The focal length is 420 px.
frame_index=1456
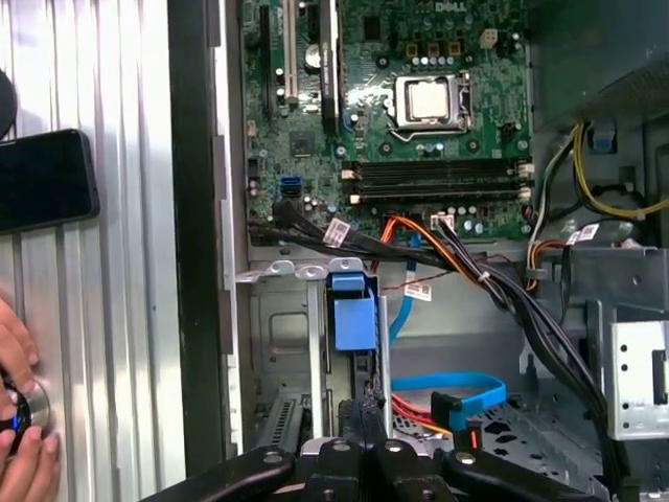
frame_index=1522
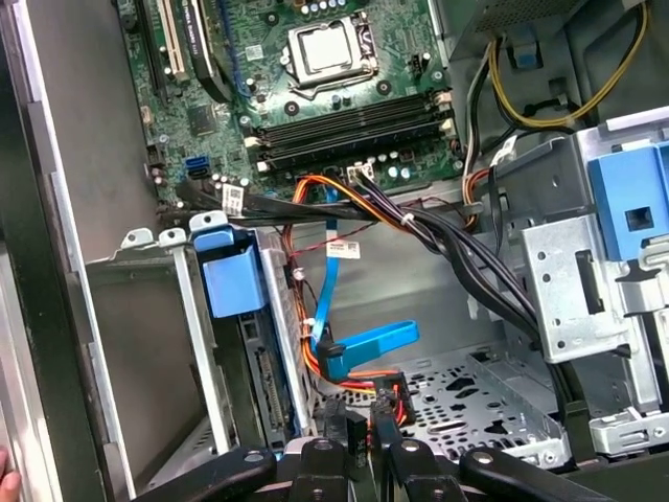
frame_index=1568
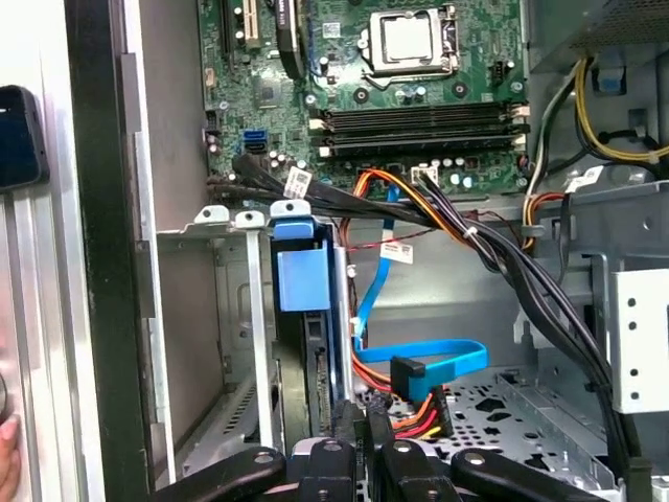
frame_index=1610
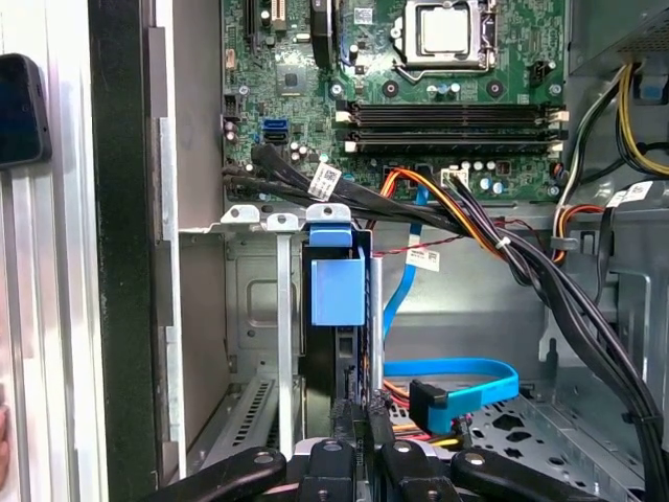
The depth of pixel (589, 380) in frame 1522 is 8.2 inches.
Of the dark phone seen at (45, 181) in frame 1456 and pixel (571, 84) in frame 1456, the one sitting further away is the dark phone seen at (45, 181) in frame 1456.
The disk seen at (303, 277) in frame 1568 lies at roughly 7.1 inches from the camera.
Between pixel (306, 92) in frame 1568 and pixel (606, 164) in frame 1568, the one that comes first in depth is pixel (606, 164) in frame 1568.
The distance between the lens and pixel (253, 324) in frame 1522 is 7.6 inches.
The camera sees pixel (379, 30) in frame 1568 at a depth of 12.1 inches.
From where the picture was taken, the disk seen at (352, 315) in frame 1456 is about 8.5 inches away.
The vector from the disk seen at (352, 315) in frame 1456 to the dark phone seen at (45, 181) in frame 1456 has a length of 12.3 inches.
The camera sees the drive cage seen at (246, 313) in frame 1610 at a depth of 12.5 inches.
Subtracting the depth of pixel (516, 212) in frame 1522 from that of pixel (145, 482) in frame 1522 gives -1.8 inches.
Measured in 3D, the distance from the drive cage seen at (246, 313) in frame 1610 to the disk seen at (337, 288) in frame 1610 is 6.8 inches.
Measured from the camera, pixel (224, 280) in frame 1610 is 12.2 inches away.
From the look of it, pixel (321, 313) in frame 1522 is 11.1 inches from the camera.
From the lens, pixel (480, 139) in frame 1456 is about 13.9 inches away.
